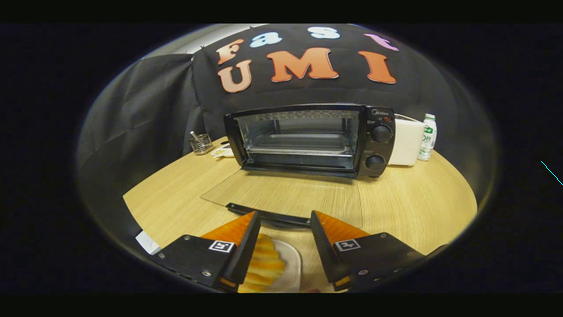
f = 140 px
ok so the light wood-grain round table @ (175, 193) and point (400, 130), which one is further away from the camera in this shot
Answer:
The light wood-grain round table @ (175, 193).
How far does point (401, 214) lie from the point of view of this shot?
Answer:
18 cm.
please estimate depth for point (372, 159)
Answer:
24 cm.
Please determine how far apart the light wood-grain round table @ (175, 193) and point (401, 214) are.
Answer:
55 cm.
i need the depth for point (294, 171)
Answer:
32 cm.
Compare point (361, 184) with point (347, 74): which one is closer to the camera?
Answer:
Point (361, 184).
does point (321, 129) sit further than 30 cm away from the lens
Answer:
Yes.
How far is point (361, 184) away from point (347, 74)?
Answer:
70 cm.
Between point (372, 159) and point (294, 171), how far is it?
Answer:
17 cm.
